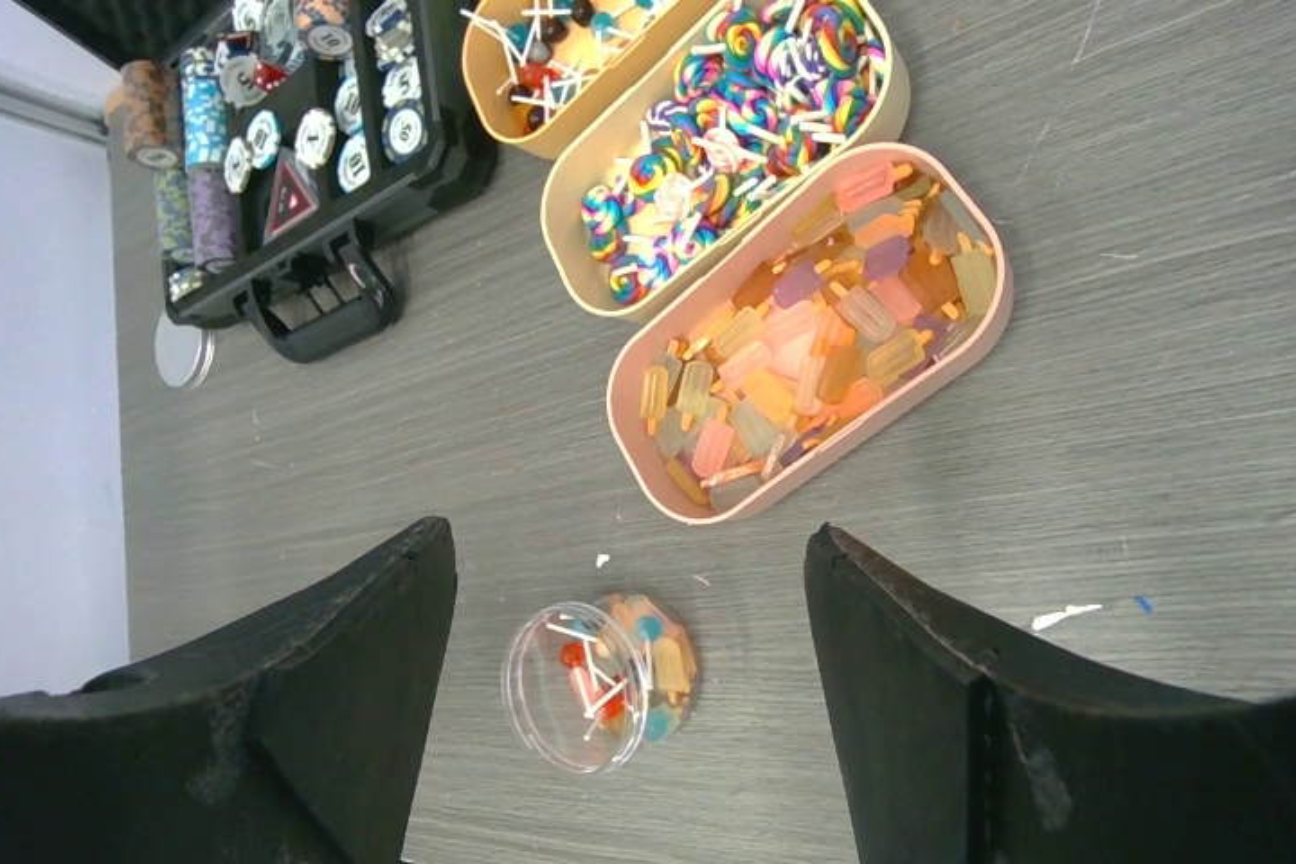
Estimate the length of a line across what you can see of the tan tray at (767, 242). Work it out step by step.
Real span ≈ 10.8 cm
Edges: (735, 247), (874, 433)
Span in the image = sqrt((874 - 735)^2 + (433 - 247)^2) = 232 px
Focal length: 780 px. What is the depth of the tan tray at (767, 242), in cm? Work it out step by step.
Depth = focal length * real span / span in the image = 780 * 10.8 / 232 = 36.3 cm
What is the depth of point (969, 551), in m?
0.336
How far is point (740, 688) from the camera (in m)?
0.394
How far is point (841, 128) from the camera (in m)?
0.331
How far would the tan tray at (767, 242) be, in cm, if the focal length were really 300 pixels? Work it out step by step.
Depth = focal length * real span / span in the image = 300 * 10.8 / 232 = 14.0 cm
